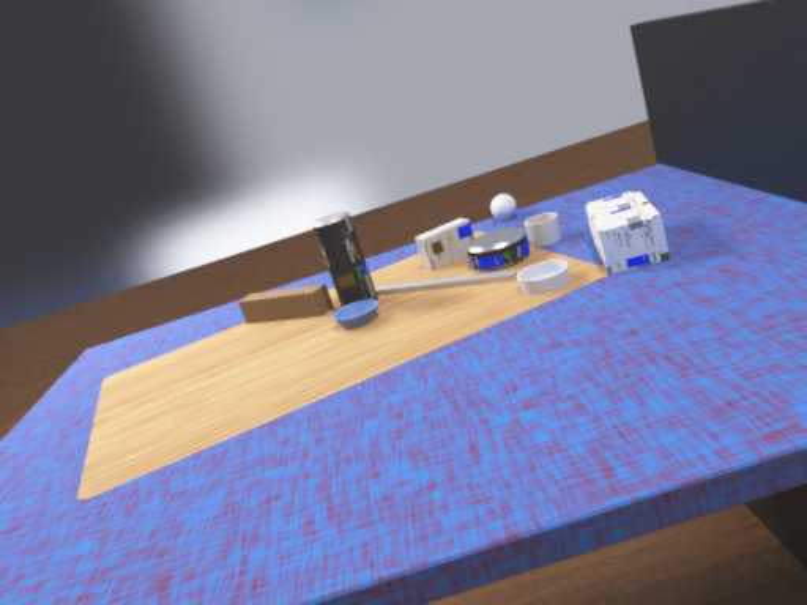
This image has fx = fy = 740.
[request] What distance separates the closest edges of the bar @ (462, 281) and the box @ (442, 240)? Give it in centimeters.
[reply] approx. 6.2 centimeters
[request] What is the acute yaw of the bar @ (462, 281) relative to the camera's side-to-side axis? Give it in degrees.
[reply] approx. 30°
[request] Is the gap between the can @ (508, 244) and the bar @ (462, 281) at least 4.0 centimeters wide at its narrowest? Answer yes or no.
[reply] no
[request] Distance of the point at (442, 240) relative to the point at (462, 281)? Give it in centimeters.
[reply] approx. 13.1 centimeters
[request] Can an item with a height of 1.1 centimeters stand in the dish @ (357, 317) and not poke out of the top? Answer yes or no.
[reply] yes
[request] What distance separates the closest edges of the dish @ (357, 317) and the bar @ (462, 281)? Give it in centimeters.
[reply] approx. 5.9 centimeters
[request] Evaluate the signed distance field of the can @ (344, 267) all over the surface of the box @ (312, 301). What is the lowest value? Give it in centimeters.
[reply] approx. 2.8 centimeters
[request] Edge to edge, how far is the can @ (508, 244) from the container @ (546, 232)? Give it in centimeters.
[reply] approx. 1.2 centimeters
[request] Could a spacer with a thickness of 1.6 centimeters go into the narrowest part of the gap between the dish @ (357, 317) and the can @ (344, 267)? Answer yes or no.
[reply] no
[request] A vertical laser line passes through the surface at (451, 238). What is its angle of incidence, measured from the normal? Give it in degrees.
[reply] approx. 89°
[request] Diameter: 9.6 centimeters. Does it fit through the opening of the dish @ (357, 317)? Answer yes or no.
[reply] no
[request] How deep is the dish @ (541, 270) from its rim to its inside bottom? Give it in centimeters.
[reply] approx. 1.5 centimeters
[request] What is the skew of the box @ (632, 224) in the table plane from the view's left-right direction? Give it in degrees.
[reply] approx. 83°
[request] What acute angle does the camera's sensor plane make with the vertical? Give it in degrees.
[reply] approx. 18°
